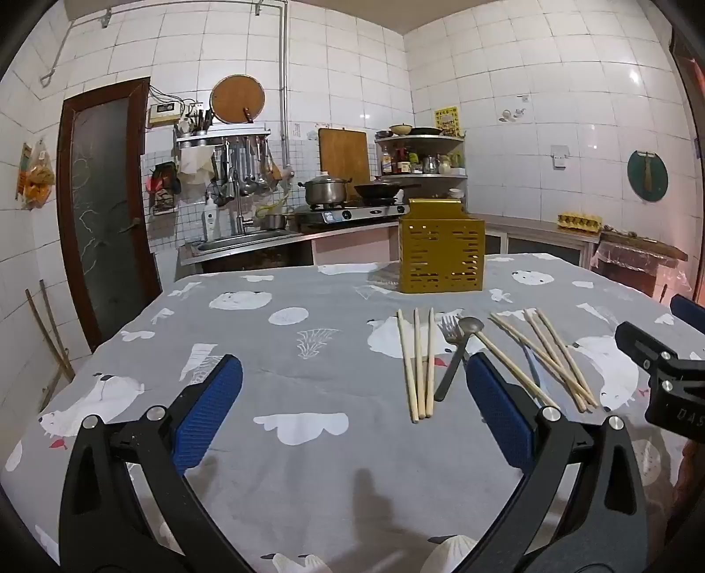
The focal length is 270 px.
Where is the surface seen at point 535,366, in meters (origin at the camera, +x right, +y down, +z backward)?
(0.199, 0.093, -0.237)

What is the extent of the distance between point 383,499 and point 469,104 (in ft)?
8.195

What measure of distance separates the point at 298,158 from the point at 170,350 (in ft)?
5.585

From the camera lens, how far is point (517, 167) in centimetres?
164.6

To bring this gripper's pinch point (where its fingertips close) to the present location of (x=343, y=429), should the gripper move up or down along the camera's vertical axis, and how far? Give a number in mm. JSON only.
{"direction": "down", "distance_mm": 85}

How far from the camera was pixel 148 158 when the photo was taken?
1.134 meters

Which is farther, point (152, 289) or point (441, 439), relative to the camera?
point (152, 289)

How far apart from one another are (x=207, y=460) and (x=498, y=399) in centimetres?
20.5

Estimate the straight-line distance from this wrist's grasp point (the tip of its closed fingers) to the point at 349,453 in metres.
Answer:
0.102

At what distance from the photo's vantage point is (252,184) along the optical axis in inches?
58.74

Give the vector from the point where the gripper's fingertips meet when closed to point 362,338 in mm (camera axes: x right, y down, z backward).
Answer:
(13, 38, -207)

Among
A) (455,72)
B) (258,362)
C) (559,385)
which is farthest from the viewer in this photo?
(455,72)

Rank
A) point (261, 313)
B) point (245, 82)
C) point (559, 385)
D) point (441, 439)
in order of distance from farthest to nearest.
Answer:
point (245, 82) > point (261, 313) > point (559, 385) > point (441, 439)

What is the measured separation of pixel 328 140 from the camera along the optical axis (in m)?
1.796

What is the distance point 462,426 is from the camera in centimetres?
18.5

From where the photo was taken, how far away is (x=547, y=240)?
1.157m

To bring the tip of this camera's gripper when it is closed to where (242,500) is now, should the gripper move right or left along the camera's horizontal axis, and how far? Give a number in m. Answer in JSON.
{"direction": "left", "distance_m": 0.073}

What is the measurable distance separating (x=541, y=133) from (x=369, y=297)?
1956 mm

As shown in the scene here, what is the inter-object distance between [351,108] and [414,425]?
224.5 cm

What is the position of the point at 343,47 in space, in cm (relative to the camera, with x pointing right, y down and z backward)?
(-7.5, -196.6, -166.5)

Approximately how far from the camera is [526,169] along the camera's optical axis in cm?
159.6

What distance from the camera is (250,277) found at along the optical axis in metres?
0.603

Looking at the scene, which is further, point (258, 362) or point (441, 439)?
point (258, 362)

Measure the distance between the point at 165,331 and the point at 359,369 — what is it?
0.307m

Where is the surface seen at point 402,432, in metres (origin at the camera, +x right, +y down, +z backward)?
(0.039, 0.119, -0.189)

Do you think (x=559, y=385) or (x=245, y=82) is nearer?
(x=559, y=385)

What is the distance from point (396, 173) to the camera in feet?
6.804
